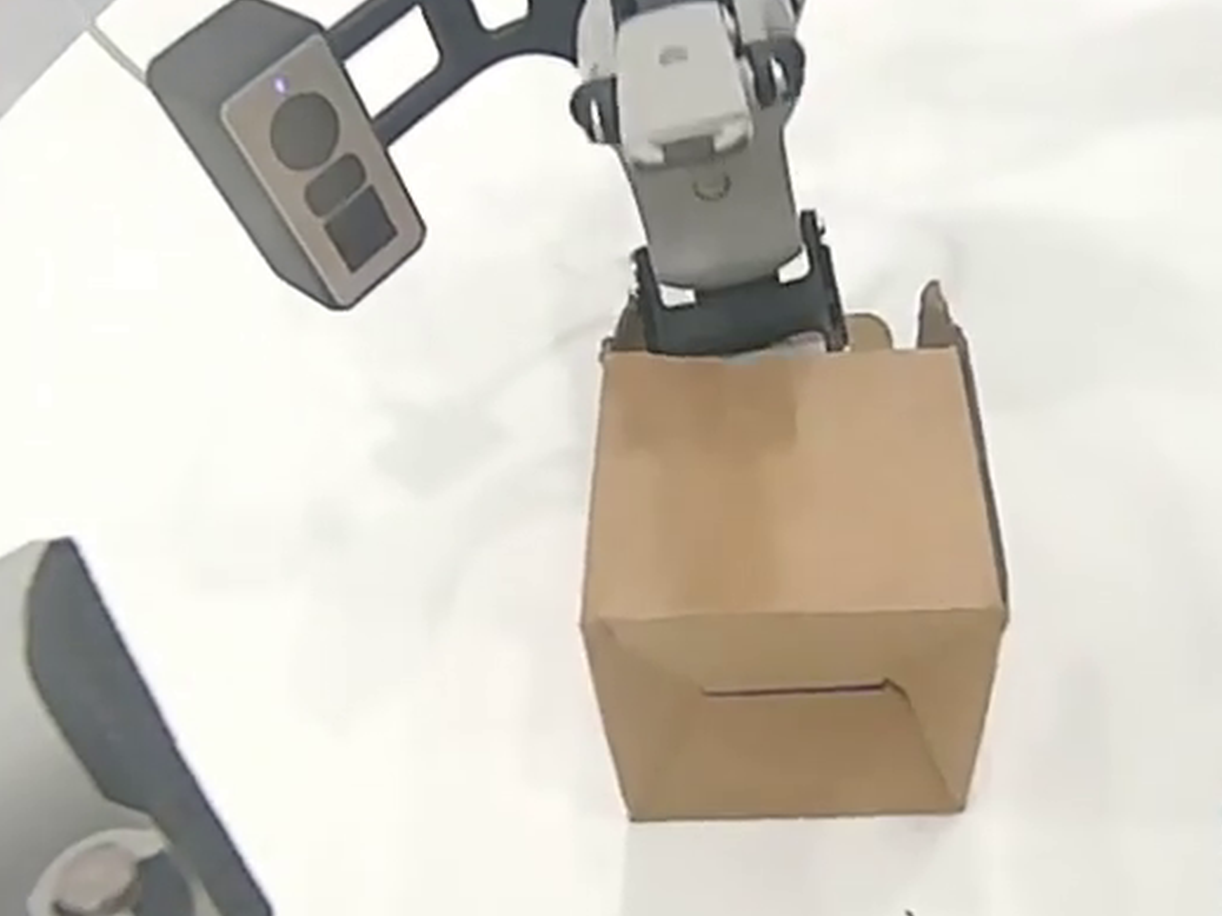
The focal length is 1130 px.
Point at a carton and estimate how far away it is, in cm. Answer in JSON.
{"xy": [799, 490], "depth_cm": 22.9}
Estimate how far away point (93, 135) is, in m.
0.49
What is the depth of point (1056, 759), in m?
0.28
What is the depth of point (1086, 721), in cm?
28.6
